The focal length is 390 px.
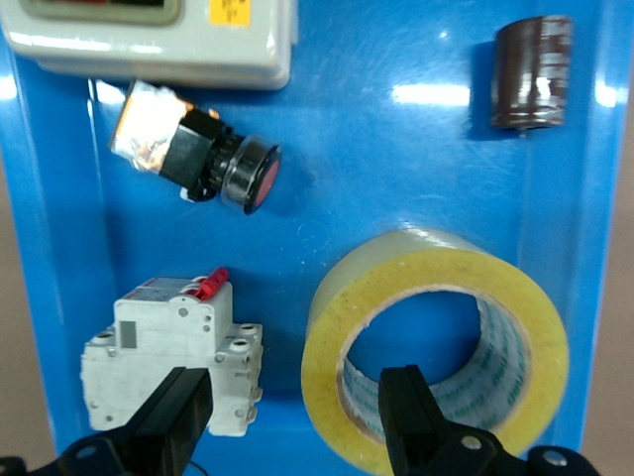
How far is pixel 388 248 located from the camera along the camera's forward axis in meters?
0.169

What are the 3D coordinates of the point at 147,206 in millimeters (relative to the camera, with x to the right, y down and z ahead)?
(-89, -18, 196)

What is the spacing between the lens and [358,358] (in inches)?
8.50

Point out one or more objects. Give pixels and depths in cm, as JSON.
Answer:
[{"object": "blue tray", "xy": [396, 119], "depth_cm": 18.7}, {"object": "tape", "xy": [436, 348], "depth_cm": 21.4}]

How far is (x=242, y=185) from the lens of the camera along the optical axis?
0.163 metres

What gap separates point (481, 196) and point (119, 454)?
0.183 m

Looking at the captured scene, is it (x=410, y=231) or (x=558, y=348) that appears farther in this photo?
(x=410, y=231)

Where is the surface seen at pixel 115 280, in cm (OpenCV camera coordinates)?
(-10.8, 2.0, 20.1)

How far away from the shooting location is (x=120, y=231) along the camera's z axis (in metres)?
0.199

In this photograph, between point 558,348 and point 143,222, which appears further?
point 143,222

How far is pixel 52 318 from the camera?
17.6 centimetres

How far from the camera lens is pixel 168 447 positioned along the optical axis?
11.0cm

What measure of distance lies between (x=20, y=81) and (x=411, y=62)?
6.66 inches

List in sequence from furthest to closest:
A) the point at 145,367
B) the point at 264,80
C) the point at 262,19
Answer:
1. the point at 145,367
2. the point at 264,80
3. the point at 262,19

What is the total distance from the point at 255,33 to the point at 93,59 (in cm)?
6.0

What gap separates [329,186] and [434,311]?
0.089 metres

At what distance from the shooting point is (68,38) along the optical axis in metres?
0.133

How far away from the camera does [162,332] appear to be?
6.78 inches
